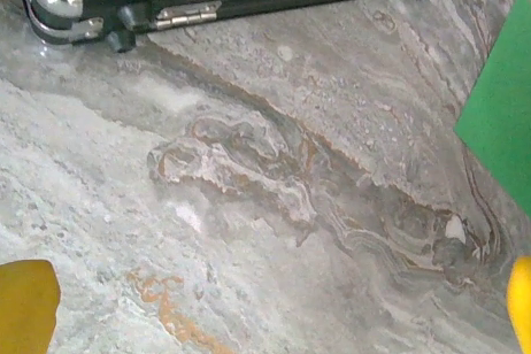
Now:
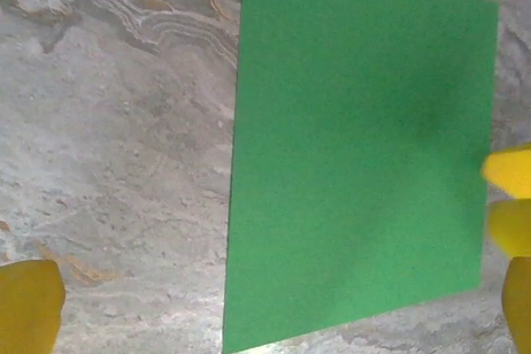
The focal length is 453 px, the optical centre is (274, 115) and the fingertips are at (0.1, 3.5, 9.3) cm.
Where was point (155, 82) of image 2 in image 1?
[348, 275]
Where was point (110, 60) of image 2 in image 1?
[327, 256]
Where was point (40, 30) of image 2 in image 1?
[297, 232]
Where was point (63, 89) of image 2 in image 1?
[301, 271]
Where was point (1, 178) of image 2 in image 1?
[260, 324]
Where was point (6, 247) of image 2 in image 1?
out of view
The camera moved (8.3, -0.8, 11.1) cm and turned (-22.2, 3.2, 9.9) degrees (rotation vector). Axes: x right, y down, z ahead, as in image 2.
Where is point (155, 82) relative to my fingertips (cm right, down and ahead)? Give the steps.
Match in image 1: (348, 275)
Lens distortion: small
Without the rotation = (348, 275) rotated by (22.2, -3.2, -9.9) degrees = (329, 82)
Parallax in x = 329 - 155 = 174 px
Pixels from centre = 329 - 274 = 55 px
Depth = (focal length * move right - pixels from centre * move ahead) / parallax = (453 * 8.3 - 55 * 11.1) / 174 = (3759.9 - 610.5) / 174 = 3149.4 / 174 = 18.1 cm
Right of the camera = (x - centre x) * depth / focal length = (155 - 274) * 18.1 / 453 = -4.8 cm
Down from the camera = (y - centre y) * depth / focal length = (82 - 115) * 18.1 / 453 = -1.3 cm
From the fingertips = (right, down, depth) - fingertips = (-4.8, -1.3, 18.1) - (0.1, 3.5, 9.3) = (-4.9, -4.8, 8.8) cm
Between the fingers? no
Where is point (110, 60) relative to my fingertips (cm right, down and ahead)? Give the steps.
Match in image 1: (327, 256)
Lens distortion: small
Without the rotation = (327, 256) rotated by (22.2, -3.2, -9.9) degrees = (307, 68)
Parallax in x = 307 - 110 = 197 px
Pixels from centre = 307 - 274 = 33 px
Depth = (focal length * move right - pixels from centre * move ahead) / parallax = (453 * 8.3 - 33 * 11.1) / 197 = (3759.9 - 366.3) / 197 = 3393.6 / 197 = 17.2 cm
Right of the camera = (x - centre x) * depth / focal length = (110 - 274) * 17.2 / 453 = -6.2 cm
Down from the camera = (y - centre y) * depth / focal length = (60 - 115) * 17.2 / 453 = -2.1 cm
From the fingertips = (right, down, depth) - fingertips = (-6.2, -2.1, 17.2) - (0.1, 3.5, 9.3) = (-6.3, -5.6, 7.9) cm
Between the fingers? no
